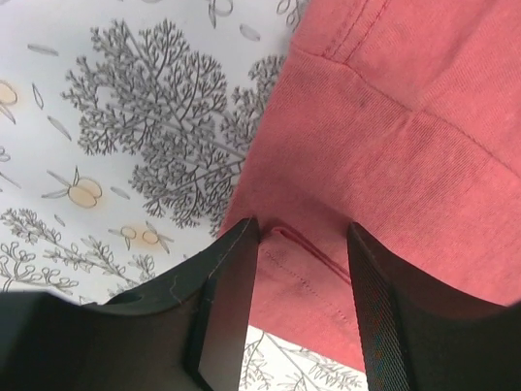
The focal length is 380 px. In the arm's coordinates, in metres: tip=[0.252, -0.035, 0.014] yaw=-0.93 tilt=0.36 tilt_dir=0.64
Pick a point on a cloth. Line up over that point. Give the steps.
Cloth: pixel (442, 114)
Going straight down, the gripper lands at: (299, 228)
Error right in the picture ≈ 0.047 m
Error up in the picture ≈ 0.048 m
Picture right, in the arm's axes = (cos(yaw), sin(yaw)) = (cos(-0.93), sin(-0.93)) = (0.598, -0.802)
Picture up, in the arm's axes = (-sin(yaw), cos(yaw)) = (0.802, 0.598)
Move = error right * picture right + error up * picture up = 0.047 * (0.598, -0.802) + 0.048 * (0.802, 0.598) = (0.067, -0.009) m
Target = tip + move = (0.252, -0.035) + (0.067, -0.009) = (0.319, -0.044) m
Length of the move = sqrt(0.067^2 + (-0.009)^2) = 0.068 m
Already lined up (within 0.02 m)? 0.068 >= 0.02, so no
